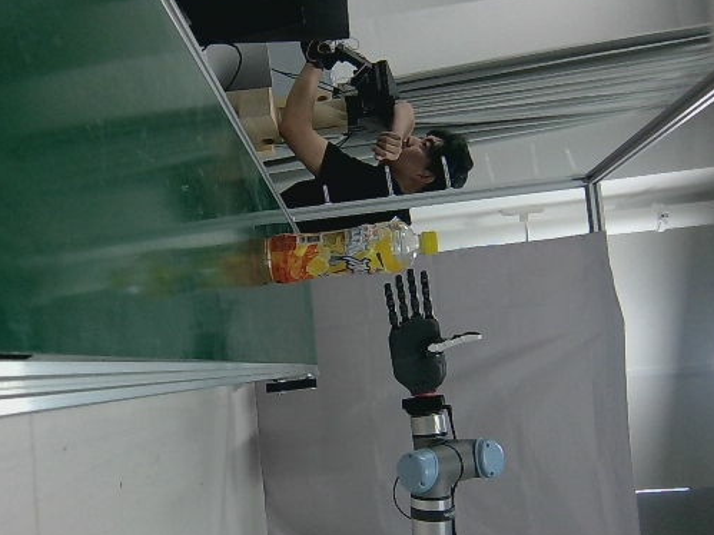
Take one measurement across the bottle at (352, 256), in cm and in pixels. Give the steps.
Real span: about 6.1 cm
Endpoints: (350, 229), (354, 273)
Apparent span = sqrt((354 - 350)^2 + (273 - 229)^2) = 44 px
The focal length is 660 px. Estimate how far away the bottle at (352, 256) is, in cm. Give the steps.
Distance from the camera = focal length * real span / apparent span = 660 * 6.1 / 44 = 91.5 cm
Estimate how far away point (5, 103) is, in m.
0.226
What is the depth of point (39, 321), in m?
0.240
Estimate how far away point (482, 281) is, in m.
1.713
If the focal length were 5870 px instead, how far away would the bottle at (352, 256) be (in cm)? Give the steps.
Distance from the camera = focal length * real span / apparent span = 5870 * 6.1 / 44 = 813.8 cm
